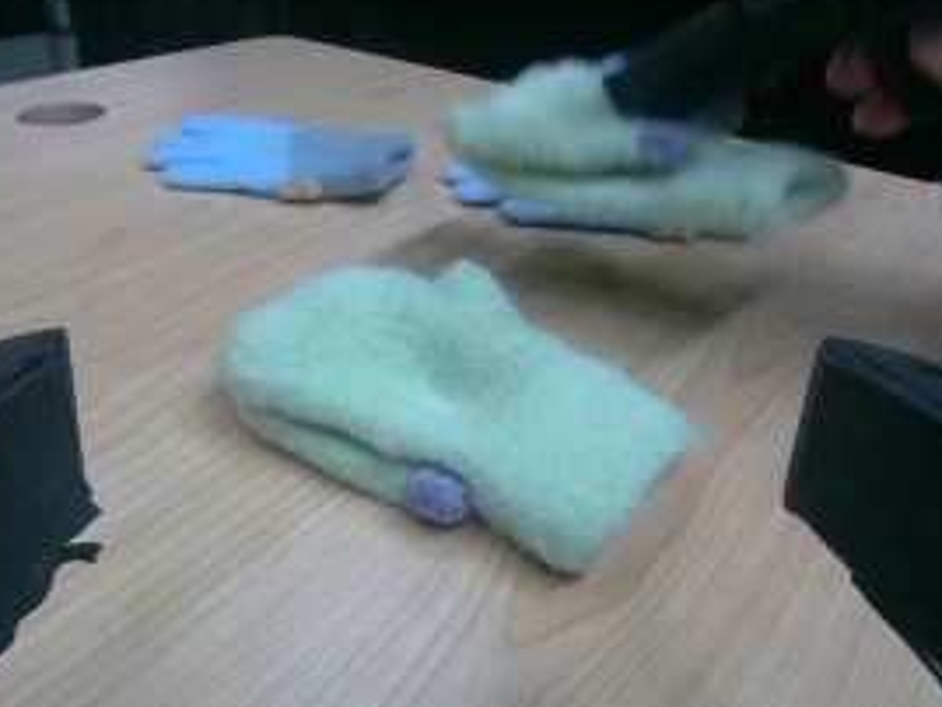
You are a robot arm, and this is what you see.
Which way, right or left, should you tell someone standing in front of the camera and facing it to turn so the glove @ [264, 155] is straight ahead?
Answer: right
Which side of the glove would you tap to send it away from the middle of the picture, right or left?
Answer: right
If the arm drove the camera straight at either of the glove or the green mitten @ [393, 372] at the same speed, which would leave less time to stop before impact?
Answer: the green mitten
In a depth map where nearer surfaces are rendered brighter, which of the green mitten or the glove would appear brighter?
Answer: the green mitten
